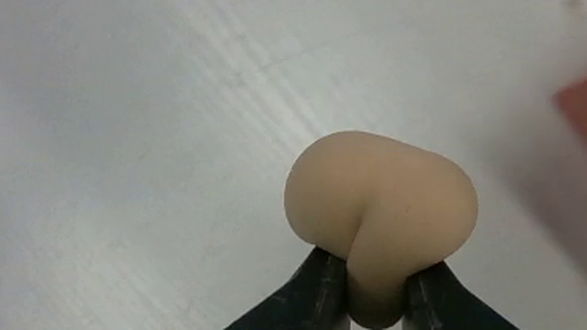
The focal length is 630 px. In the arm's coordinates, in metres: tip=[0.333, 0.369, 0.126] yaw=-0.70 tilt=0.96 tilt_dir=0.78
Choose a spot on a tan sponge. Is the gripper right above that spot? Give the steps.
Tan sponge: pixel (381, 207)
Where the gripper would land: (375, 246)
Gap right in the picture ≈ -0.002 m
Gap up in the picture ≈ 0.009 m
Picture right, in the arm's axes = (cos(yaw), sin(yaw)) = (cos(-0.70), sin(-0.70)) = (0.765, -0.644)
Picture up, in the arm's axes = (-sin(yaw), cos(yaw)) = (0.644, 0.765)
Move = gap right · picture right + gap up · picture up = -0.002 · (0.765, -0.644) + 0.009 · (0.644, 0.765) = (0.004, 0.008) m
Target = tip + move = (0.333, 0.369) + (0.004, 0.008) = (0.337, 0.377) m
Distance to move = √(0.004² + 0.008²) = 0.009 m
Lined up (within 0.02 m)? 0.009 < 0.02, so yes
